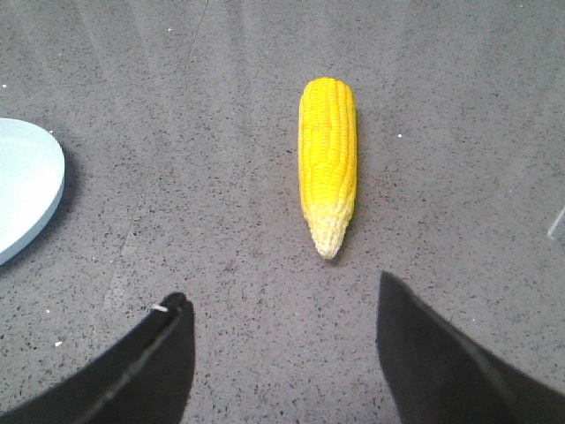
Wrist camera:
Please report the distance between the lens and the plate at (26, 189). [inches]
14.6 in.
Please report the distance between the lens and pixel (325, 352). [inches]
11.0 in.
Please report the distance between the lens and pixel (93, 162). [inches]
15.6 in.
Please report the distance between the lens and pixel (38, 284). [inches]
12.4 in.
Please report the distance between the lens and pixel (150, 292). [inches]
12.2 in.
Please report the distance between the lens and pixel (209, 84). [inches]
18.6 in.
